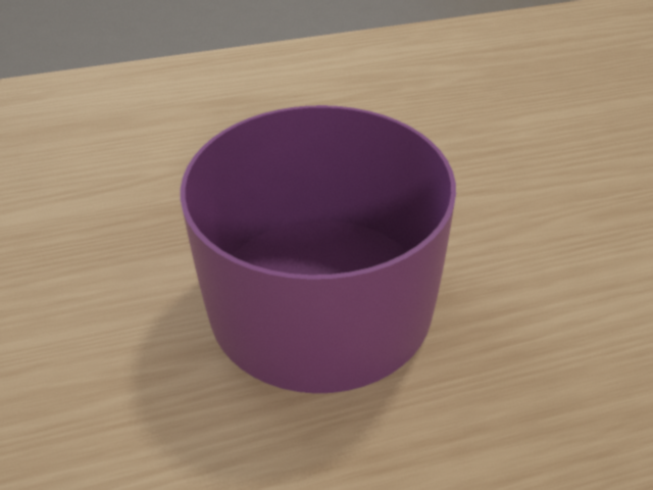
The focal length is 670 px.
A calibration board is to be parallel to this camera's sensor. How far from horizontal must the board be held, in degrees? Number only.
46
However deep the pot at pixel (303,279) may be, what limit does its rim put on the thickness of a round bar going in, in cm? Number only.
11.4
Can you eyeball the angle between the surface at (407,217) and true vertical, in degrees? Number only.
2
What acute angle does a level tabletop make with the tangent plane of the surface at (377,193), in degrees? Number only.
88
